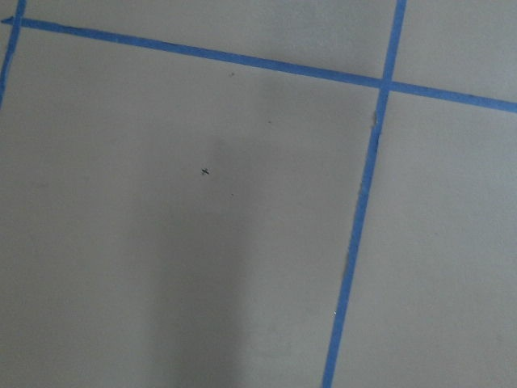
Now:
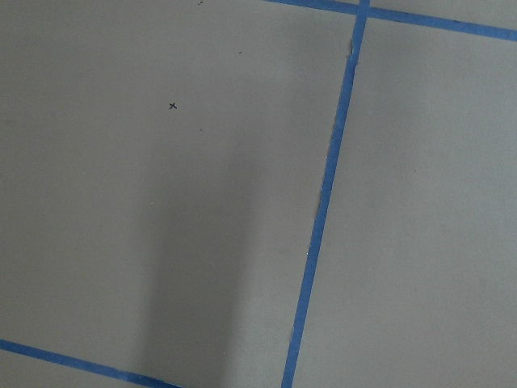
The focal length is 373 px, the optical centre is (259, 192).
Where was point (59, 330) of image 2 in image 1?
out of view
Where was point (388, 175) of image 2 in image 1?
[410, 239]
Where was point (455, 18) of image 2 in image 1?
[470, 93]
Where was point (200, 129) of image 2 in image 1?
[232, 193]
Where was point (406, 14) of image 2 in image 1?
[426, 88]
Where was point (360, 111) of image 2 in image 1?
[384, 178]
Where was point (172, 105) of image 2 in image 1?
[204, 171]
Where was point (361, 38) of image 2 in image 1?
[384, 109]
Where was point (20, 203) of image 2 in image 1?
[55, 263]
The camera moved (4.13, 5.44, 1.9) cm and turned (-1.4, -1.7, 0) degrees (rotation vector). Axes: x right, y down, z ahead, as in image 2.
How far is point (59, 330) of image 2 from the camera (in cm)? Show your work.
Same point in image 1: out of view, so can't triangulate
Depth ≈ 37.7 cm
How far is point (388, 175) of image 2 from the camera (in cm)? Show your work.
Same point in image 1: (410, 239)
Lens distortion: small
Corrected for the turn = (410, 239) rotated by (1.4, 1.7, 0) degrees = (423, 230)
Parallax in y = 230 - 175 = 55 px
Pixels from centre = 230 - 192 = 38 px
Depth = (focal length · move down - pixels from centre · move ahead) / parallax = (373 · 5.44 - 38 · 1.9) / 55 = (2029.12 - 72.2) / 55 = 1956.92 / 55 = 35.6 cm
